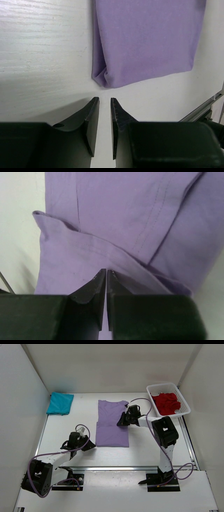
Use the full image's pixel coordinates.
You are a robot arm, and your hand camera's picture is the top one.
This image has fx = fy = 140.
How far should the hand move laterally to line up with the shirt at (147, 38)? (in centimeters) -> Right: 5.8 cm.
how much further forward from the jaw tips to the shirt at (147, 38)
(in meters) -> 0.094 m.
